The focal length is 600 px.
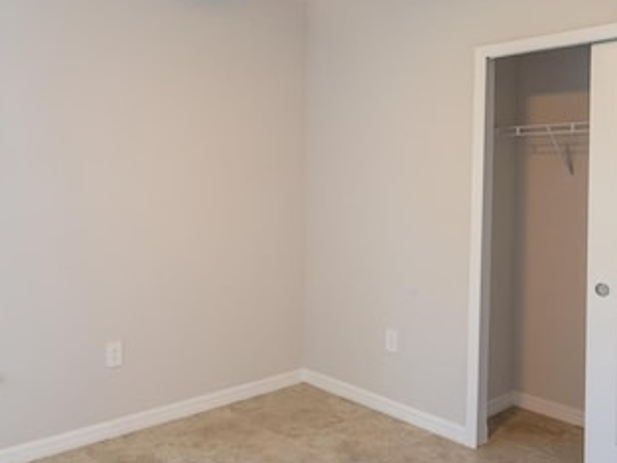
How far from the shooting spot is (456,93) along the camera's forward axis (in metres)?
3.24

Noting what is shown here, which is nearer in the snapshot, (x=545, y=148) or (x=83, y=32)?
(x=83, y=32)

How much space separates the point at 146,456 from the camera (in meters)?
3.07

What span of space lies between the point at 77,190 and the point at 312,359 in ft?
6.47

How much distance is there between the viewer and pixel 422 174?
343 centimetres

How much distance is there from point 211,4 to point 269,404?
8.06ft

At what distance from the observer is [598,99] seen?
107 inches

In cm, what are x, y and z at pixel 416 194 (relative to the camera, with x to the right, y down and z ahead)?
(61, -22, 347)

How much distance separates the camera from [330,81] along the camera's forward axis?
3.90 m

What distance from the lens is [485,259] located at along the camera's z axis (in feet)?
10.6

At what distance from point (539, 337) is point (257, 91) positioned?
2.30 metres

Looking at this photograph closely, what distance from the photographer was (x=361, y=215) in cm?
380

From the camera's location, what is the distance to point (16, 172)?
2.84 metres

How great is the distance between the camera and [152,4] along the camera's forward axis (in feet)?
10.6

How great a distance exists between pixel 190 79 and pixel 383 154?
1.23 metres

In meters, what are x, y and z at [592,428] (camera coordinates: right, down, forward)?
(1.29, 0.89, 2.88)

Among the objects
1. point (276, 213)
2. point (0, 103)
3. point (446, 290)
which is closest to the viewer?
point (0, 103)

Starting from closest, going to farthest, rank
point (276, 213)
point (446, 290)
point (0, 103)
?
point (0, 103)
point (446, 290)
point (276, 213)

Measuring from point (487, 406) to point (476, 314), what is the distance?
76cm

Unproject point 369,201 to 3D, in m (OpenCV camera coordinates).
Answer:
(0.37, -0.19, 3.73)

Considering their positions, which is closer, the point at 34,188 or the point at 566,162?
the point at 34,188

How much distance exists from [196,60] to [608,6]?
2.12 metres

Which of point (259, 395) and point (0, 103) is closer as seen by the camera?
point (0, 103)
